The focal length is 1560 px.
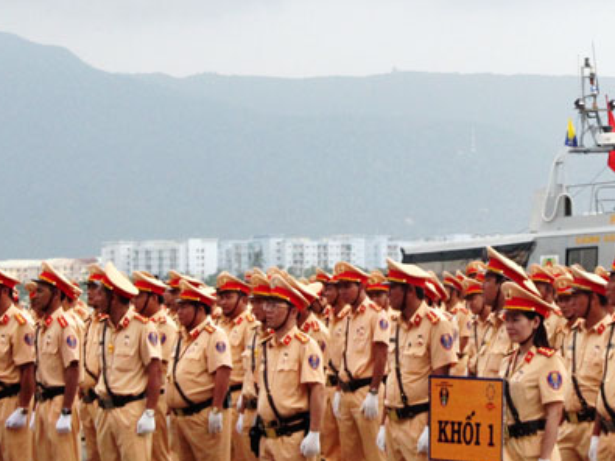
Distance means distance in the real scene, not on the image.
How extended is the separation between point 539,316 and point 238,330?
5862mm

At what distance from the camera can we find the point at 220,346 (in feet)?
41.3

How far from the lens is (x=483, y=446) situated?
8402 mm

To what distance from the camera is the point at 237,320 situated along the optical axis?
14452mm

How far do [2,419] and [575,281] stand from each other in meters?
5.33

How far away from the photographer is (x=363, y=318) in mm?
12733

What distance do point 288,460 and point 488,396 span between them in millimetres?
2557

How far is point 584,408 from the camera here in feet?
33.2

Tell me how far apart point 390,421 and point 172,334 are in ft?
9.25

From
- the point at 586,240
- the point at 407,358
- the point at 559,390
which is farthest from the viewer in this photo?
the point at 586,240

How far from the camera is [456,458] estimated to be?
8.51 meters

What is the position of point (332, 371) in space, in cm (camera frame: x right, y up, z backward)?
(22, -125, -1386)

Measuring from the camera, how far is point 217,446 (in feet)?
42.1

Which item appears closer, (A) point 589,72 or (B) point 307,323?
(B) point 307,323

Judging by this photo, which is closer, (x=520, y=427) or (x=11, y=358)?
(x=520, y=427)

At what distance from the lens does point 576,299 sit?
9.53m

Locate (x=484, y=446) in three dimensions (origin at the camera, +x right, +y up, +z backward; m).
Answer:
(0.96, -1.17, -8.39)

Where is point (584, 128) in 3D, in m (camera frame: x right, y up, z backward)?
(4.48, 1.66, -25.07)

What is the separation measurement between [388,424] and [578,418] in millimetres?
1279

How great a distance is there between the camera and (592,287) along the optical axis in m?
9.50

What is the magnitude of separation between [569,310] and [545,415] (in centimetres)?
105

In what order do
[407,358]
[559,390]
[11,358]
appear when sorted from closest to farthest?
[559,390]
[407,358]
[11,358]

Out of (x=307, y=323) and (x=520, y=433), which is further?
(x=307, y=323)
